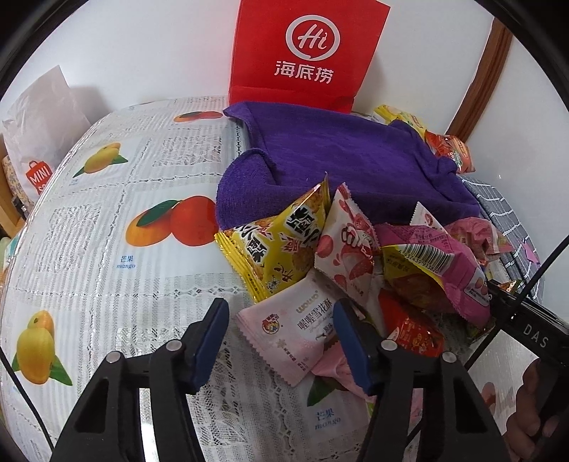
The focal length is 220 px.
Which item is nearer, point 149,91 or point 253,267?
point 253,267

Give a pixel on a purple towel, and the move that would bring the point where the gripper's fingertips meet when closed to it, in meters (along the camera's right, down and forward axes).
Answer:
(349,156), offset (0.093, -0.157, 0.140)

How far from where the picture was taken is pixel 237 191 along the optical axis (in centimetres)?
15.0

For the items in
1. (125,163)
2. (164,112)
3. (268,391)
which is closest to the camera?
(268,391)

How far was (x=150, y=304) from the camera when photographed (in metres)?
0.124

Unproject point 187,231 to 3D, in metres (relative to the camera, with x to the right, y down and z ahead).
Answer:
(-0.073, -0.012, 0.161)

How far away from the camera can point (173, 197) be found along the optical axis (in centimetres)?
18.0

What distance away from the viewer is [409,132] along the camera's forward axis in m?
0.333

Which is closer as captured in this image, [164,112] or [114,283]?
[114,283]

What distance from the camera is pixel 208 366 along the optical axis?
0.250 feet

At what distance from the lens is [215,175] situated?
204mm

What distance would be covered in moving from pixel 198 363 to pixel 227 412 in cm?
5.6

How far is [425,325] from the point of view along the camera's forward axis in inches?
4.51

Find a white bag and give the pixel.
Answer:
[39, 121]

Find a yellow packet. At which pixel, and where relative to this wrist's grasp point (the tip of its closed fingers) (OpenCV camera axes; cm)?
(281, 245), offset (0.1, -3.6, -0.4)

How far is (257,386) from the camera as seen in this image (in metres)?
0.107

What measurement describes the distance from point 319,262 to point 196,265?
0.278ft

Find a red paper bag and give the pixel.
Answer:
(306, 53)

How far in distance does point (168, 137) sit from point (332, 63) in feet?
0.910

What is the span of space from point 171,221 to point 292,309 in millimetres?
120

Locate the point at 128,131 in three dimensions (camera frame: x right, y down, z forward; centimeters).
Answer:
(-23.8, -18.0, 24.5)

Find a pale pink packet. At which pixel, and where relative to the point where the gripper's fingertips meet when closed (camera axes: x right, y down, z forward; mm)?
[292,327], offset (7, 10, -13)
